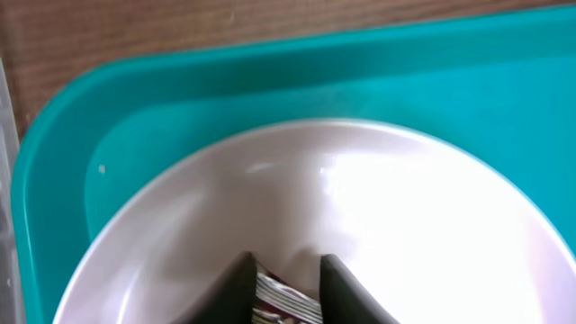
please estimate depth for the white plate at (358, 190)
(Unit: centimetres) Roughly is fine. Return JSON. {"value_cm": 11}
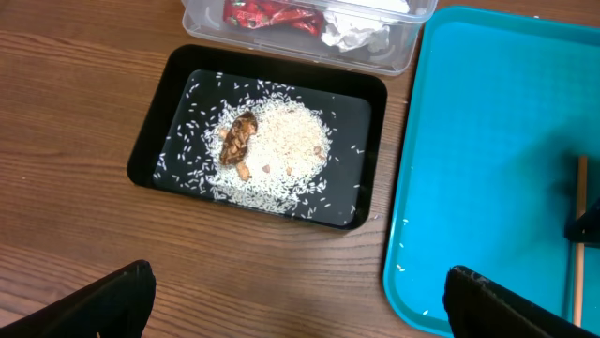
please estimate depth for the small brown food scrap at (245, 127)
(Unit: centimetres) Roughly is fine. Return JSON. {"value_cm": 37}
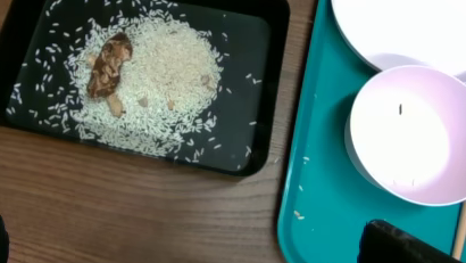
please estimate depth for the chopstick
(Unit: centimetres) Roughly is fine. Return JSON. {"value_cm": 33}
